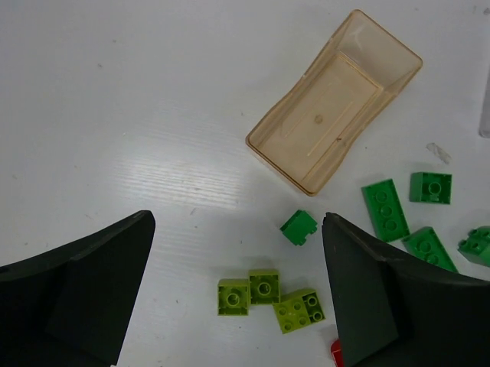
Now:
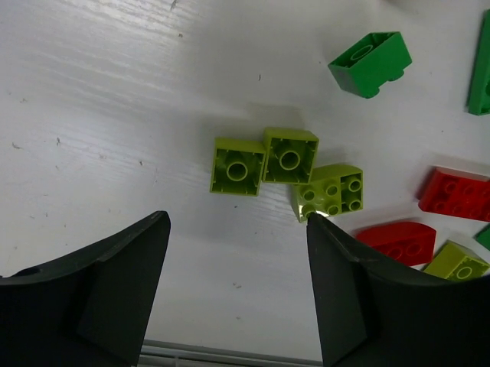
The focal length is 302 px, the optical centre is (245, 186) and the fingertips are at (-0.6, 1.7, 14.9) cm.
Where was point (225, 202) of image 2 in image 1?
[231, 324]
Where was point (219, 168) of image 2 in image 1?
[221, 298]
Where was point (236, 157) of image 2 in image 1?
[231, 291]
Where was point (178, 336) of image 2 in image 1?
out of view
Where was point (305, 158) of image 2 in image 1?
[273, 286]
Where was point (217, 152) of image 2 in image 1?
[219, 288]
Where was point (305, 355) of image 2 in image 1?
out of view
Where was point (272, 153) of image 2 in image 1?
[252, 285]
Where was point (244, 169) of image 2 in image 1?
[237, 298]
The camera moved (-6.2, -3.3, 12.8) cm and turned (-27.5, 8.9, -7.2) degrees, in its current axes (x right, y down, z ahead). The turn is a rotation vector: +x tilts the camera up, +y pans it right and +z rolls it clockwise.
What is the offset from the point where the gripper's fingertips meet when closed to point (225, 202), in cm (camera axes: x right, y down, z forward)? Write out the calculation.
In image 1: (231, 324)
Lens distortion: small
With the camera's turn undone = (231, 324) rotated by (27.5, -8.9, 7.2) degrees = (179, 166)
Disparity in x = 179 - 225 = -46 px
Pixels from centre = 179 - 245 = -66 px
Depth = (focal length × move right - pixels from centre × move ahead) / disparity = (302 × (-6.2) - (-66) × 12.8) / (-46) = (-1872.4 - (-844.8)) / (-46) = -1027.6 / (-46) = 22.3 cm
Right of the camera = (x - centre x) × depth / focal length = (225 - 245) × 22.3 / 302 = -1.5 cm
Down from the camera = (y - centre y) × depth / focal length = (202 - 186) × 22.3 / 302 = 1.2 cm
From the fingertips = (right, down, depth) - fingertips = (-1.5, 1.2, 22.3) - (-0.6, 1.7, 14.9) = (-0.9, -0.5, 7.4) cm
Would the fingertips close on that exact spot? no
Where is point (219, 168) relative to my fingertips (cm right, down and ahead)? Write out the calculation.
In image 1: (221, 298)
Lens distortion: small
With the camera's turn undone = (221, 298) rotated by (27.5, -8.9, 7.2) degrees = (170, 142)
Disparity in x = 170 - 219 = -49 px
Pixels from centre = 170 - 245 = -75 px
Depth = (focal length × move right - pixels from centre × move ahead) / disparity = (302 × (-6.2) - (-75) × 12.8) / (-49) = (-1872.4 - (-960)) / (-49) = -912.4 / (-49) = 18.6 cm
Right of the camera = (x - centre x) × depth / focal length = (219 - 245) × 18.6 / 302 = -1.6 cm
Down from the camera = (y - centre y) × depth / focal length = (168 - 186) × 18.6 / 302 = -1.1 cm
From the fingertips = (right, down, depth) - fingertips = (-1.6, -1.1, 18.6) - (-0.6, 1.7, 14.9) = (-1.0, -2.8, 3.7) cm
Would the fingertips close on that exact spot? no
